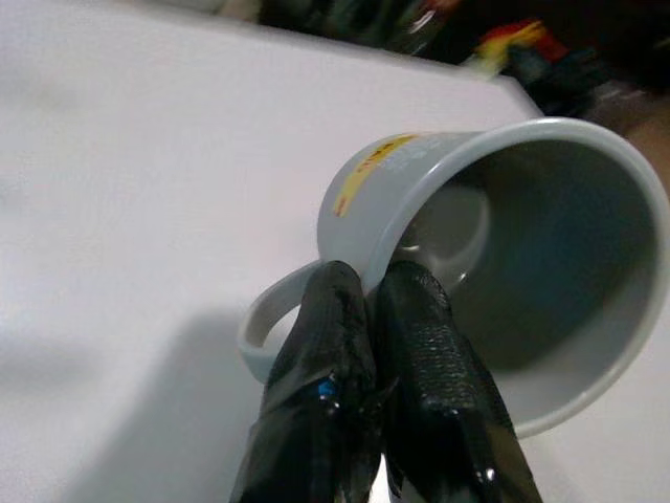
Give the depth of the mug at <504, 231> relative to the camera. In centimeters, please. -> Its depth is about 15.0 cm.
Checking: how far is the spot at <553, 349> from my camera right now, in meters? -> Close to 0.124 m.
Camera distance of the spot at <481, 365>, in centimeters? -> 6.5 cm from the camera.
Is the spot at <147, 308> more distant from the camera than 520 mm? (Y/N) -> N
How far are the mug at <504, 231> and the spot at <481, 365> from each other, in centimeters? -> About 9.7 cm, straight-line.
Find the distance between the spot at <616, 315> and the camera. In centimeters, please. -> Somewhere near 11.0 cm.
